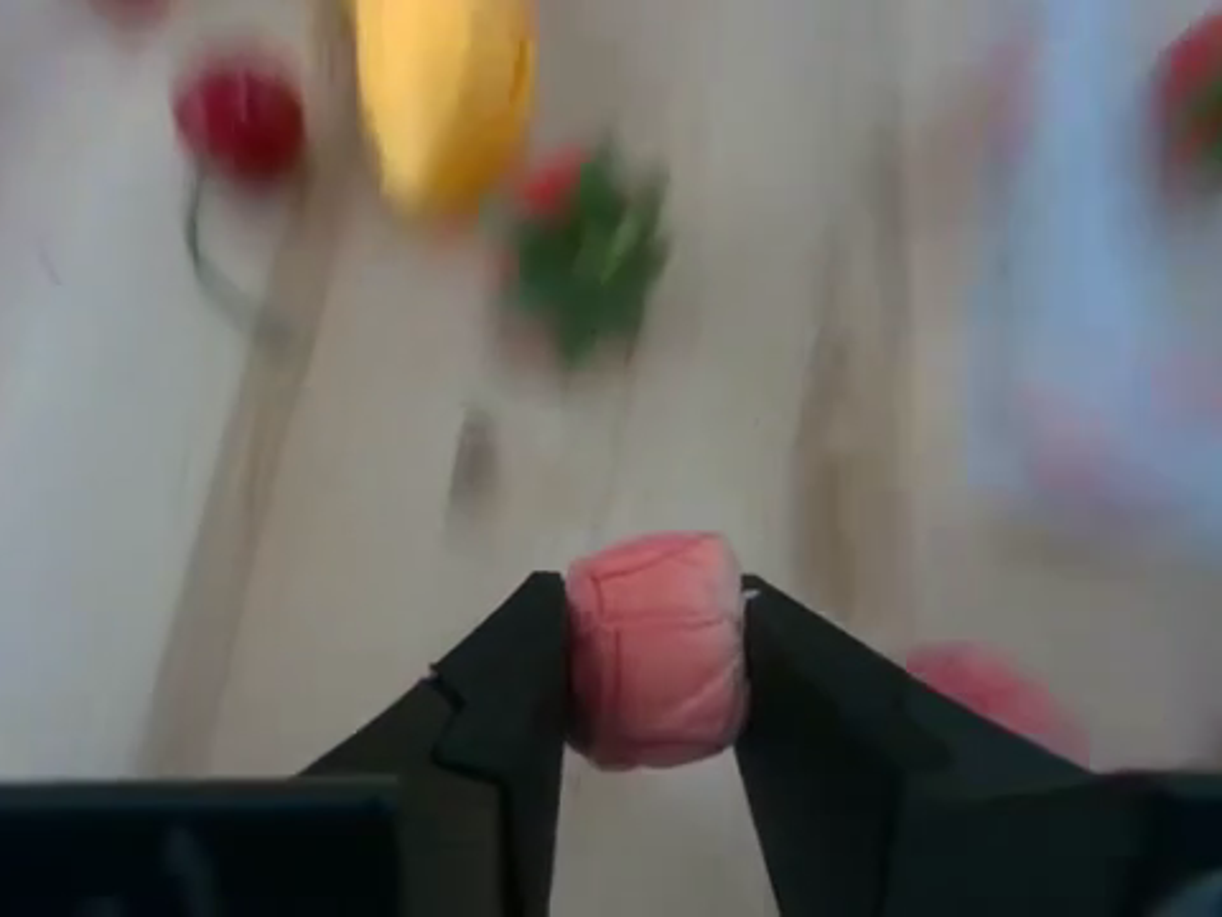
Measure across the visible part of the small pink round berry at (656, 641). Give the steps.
True span ≈ 2.8 cm
Opposite edges: (650, 532), (663, 769)
Span in pixels = √((663 - 650)² + (769 - 532)²) = 237 px
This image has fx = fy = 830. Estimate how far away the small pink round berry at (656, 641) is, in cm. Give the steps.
Distance = focal length · true span / span in pixels = 830 · 2.8 / 237 = 9.8 cm
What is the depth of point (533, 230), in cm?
14.6
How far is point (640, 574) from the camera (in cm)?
9.7
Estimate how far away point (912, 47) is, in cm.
20.5
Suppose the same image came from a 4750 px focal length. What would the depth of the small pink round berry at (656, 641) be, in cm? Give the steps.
Distance = focal length · true span / span in pixels = 4750 · 2.8 / 237 = 56.1 cm
